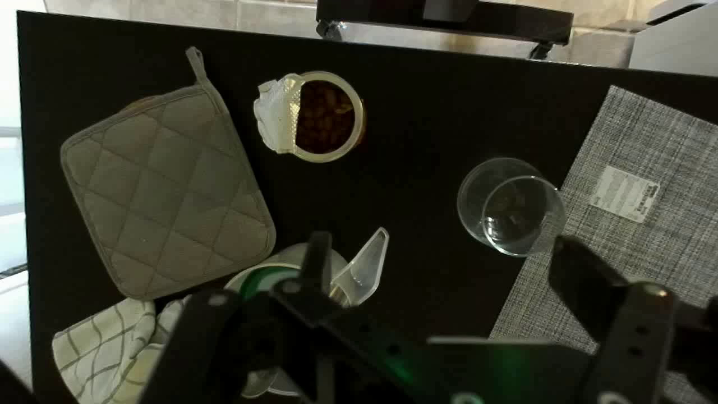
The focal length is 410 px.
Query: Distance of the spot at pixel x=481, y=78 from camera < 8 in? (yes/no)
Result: No
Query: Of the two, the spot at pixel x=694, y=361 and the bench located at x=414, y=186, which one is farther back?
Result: The bench located at x=414, y=186
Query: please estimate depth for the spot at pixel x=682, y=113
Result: 16.6 in
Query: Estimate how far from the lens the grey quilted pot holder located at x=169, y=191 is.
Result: 18.0 in
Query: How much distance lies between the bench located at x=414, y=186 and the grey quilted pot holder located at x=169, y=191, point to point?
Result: 10.7 in
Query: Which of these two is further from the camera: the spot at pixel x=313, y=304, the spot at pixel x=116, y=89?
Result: The spot at pixel x=116, y=89
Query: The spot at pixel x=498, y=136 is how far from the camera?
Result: 17.3 in
